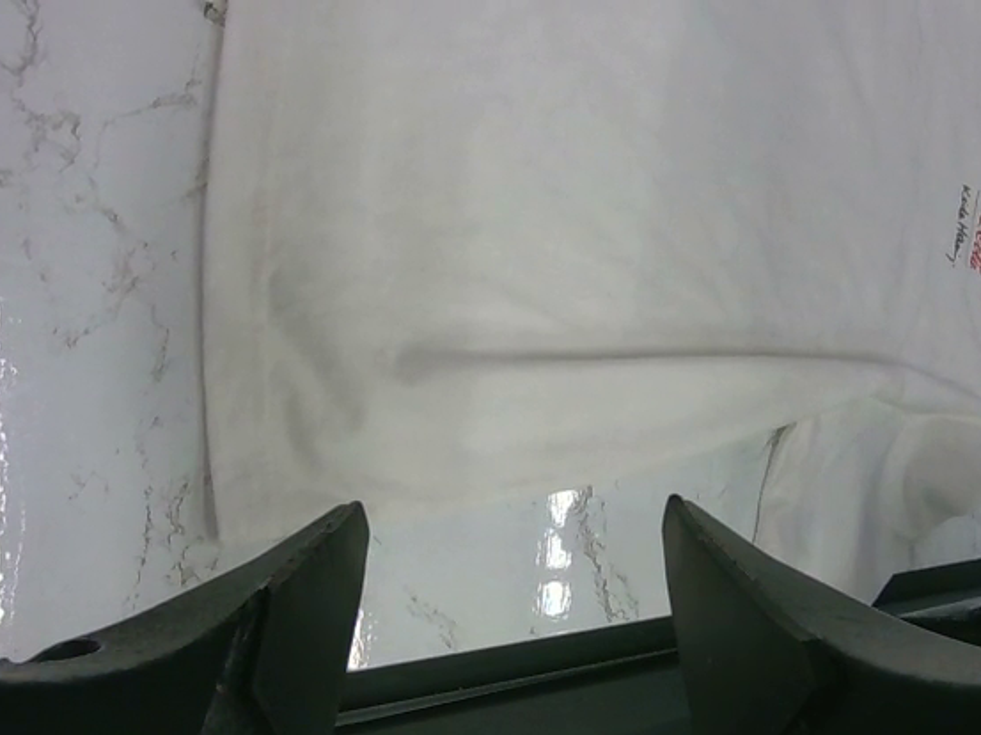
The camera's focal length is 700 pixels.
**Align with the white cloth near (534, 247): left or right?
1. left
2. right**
2

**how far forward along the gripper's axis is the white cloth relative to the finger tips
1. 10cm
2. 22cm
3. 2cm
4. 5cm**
2

